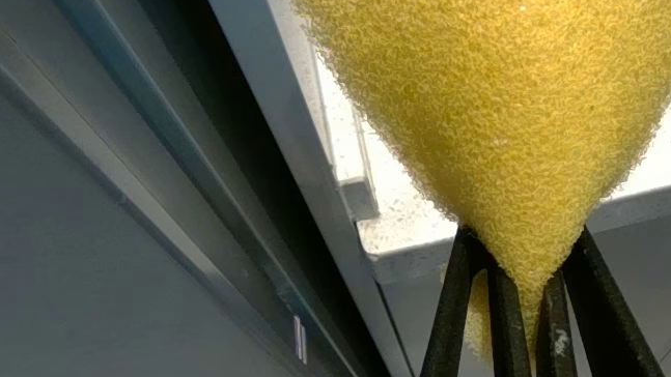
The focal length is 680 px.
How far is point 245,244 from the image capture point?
0.291m

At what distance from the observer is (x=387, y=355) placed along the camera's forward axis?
1.645 ft

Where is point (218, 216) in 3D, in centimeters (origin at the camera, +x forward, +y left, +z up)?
(26.9, 4.2, -1.1)

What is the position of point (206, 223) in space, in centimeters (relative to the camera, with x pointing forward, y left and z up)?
(24.9, 4.3, -1.3)

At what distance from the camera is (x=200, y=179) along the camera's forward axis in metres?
0.254

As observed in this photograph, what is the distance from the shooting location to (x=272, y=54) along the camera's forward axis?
0.791 ft

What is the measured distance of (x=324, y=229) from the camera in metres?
0.338

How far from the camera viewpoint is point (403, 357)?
51.3 centimetres

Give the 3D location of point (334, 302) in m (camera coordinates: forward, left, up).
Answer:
(0.420, -0.001, -0.071)

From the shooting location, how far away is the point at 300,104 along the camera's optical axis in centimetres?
25.9

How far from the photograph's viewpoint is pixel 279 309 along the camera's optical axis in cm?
32.2

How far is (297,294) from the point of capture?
34.2 centimetres
